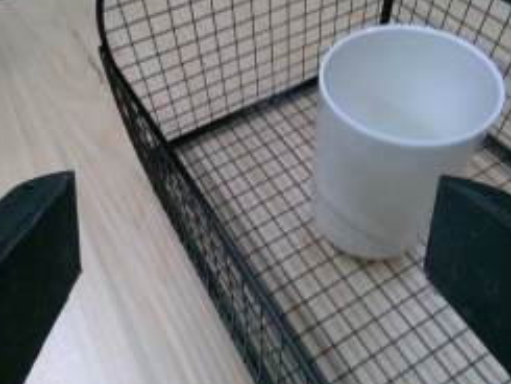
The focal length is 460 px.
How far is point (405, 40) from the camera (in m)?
0.212
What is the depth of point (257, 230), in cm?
27.6
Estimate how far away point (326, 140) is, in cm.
19.7
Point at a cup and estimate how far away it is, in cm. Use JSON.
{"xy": [393, 140], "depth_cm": 16.6}
